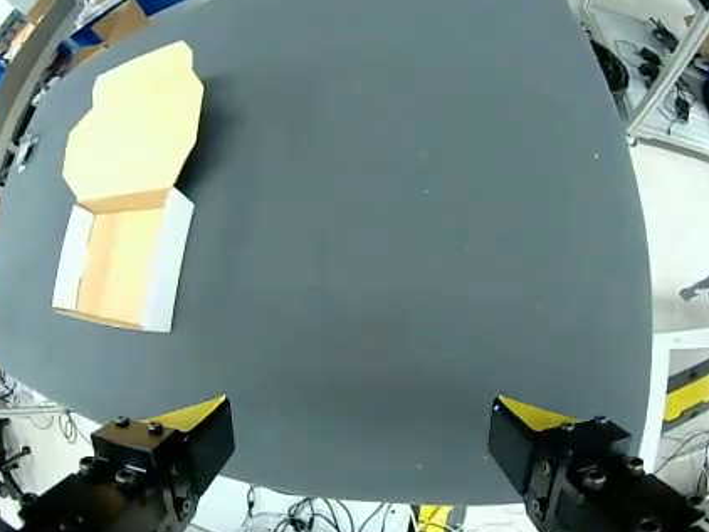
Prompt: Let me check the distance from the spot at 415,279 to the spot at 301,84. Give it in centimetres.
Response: I'd say 25.6 centimetres.

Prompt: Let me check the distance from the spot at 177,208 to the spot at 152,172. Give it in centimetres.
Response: I'd say 5.5 centimetres.

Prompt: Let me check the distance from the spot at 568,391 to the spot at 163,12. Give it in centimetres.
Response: I'd say 296.0 centimetres.

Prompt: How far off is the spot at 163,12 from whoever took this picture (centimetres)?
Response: About 180.0 centimetres from the camera.

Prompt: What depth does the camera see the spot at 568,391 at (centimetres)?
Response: Depth: 23.9 centimetres.

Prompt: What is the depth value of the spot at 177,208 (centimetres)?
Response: Roughly 33.0 centimetres from the viewpoint.

